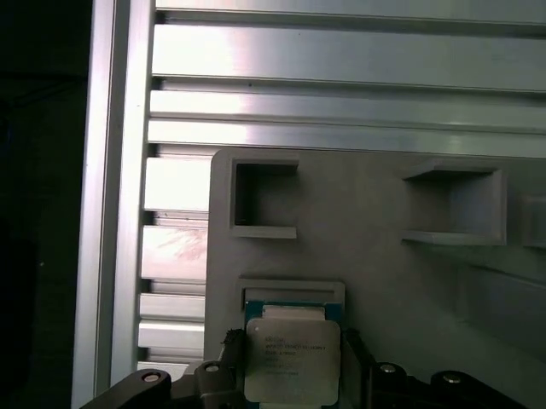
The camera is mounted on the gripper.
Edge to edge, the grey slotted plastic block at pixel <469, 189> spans 4.6 cm.
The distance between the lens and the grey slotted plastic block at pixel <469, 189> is 16.8 cm.
